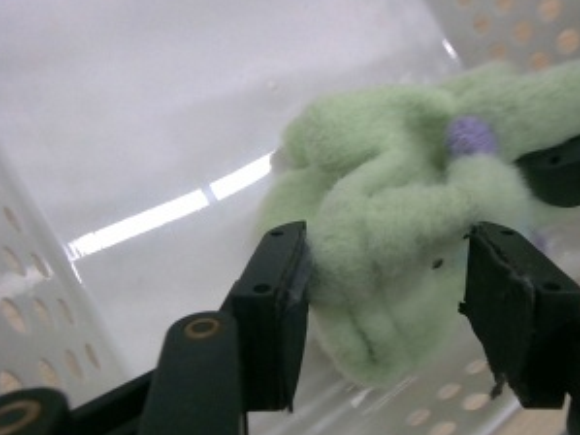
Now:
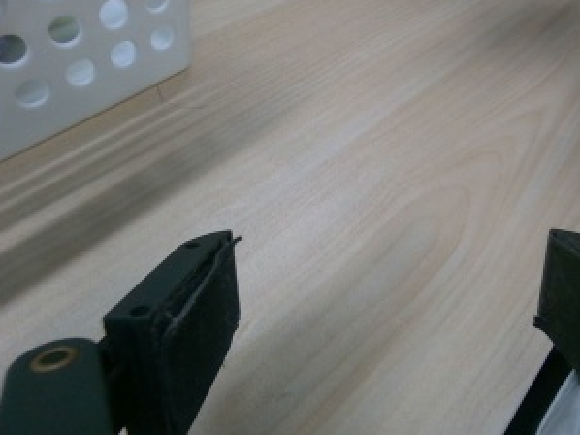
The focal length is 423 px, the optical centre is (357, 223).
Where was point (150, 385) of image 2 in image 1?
on the gripper
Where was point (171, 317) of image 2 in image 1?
on the gripper
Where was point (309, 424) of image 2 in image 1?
out of view
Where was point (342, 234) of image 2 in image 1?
out of view
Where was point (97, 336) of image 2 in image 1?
on the gripper
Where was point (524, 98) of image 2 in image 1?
out of view
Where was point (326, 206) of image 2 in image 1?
out of view
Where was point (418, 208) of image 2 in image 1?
out of view
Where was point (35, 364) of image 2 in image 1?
on the gripper
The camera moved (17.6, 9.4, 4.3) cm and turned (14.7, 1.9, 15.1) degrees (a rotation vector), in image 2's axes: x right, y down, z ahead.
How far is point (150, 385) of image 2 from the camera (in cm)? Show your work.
In image 1: it moves with the camera, so can't triangulate
Depth by eye ≈ 6.2 cm
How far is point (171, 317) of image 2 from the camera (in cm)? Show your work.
In image 1: it moves with the camera, so can't triangulate
Depth by eye ≈ 6.5 cm
